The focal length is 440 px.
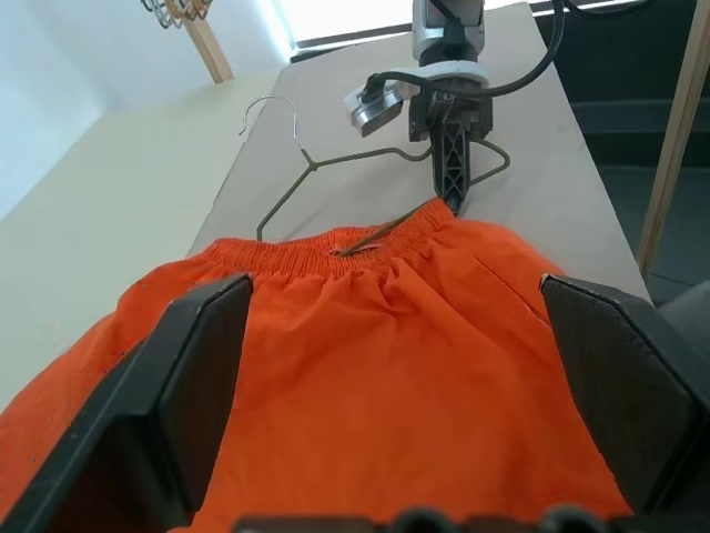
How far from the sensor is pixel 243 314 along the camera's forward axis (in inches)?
3.89

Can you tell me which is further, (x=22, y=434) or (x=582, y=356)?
(x=22, y=434)

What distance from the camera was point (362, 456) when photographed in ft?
0.791

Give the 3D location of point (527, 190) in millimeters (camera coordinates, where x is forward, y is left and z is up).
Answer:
(368, -146, 65)

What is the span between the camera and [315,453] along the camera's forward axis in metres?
0.249

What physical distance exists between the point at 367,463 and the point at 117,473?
0.651 feet

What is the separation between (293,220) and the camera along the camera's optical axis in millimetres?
437

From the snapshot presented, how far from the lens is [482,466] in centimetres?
22.0

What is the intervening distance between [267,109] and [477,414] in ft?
1.813

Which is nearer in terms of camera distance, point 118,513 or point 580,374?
point 118,513

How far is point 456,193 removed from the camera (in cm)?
36.9

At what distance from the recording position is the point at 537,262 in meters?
0.263

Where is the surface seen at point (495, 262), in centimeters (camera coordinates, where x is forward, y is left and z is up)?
(27.1, -8.7, 0.3)

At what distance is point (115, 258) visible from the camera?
49.9 centimetres

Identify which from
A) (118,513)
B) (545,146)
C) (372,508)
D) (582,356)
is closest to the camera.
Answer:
(118,513)

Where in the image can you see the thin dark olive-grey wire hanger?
[334, 172]

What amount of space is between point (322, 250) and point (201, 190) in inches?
10.05

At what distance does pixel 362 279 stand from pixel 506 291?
0.107m
